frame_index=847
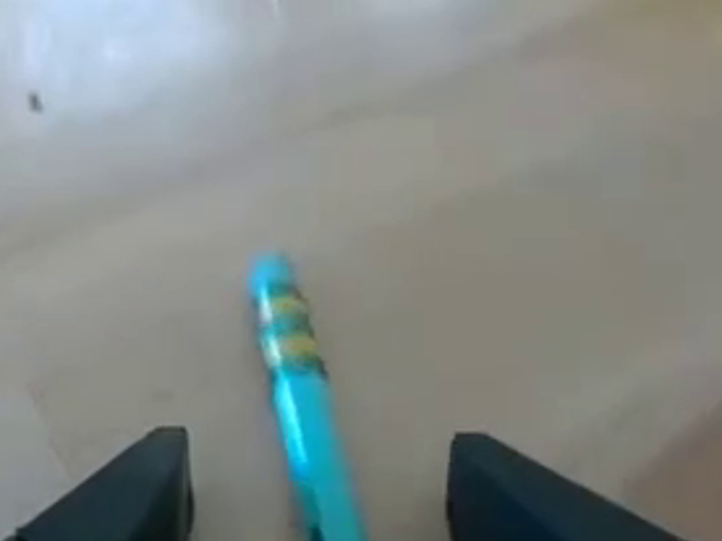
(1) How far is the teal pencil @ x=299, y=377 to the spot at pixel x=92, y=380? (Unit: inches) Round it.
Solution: Estimated: 1 inch.
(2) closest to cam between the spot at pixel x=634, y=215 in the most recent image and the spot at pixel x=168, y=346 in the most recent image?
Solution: The spot at pixel x=168, y=346 in the most recent image, it seems.
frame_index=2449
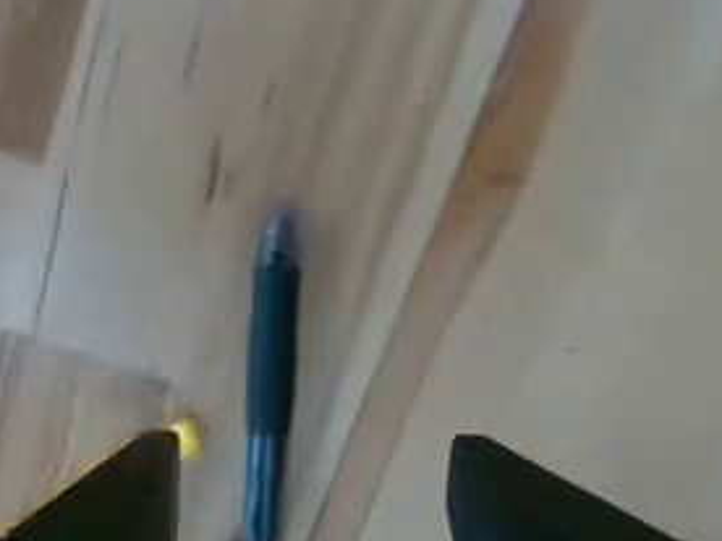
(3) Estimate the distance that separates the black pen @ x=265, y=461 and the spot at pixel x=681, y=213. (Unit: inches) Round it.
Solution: That's roughly 4 inches.
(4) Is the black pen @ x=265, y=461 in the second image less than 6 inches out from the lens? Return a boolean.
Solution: false
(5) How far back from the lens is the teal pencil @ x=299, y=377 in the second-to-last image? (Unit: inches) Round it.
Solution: Depth: 4 inches.
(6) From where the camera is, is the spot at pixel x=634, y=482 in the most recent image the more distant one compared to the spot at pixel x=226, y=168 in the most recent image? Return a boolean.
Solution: true
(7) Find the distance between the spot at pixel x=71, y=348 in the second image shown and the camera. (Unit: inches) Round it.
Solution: 8 inches from the camera.
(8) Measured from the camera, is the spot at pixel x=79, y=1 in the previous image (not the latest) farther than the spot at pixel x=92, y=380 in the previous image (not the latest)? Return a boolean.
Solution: true
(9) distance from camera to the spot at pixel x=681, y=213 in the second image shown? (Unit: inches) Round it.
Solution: Close to 8 inches.
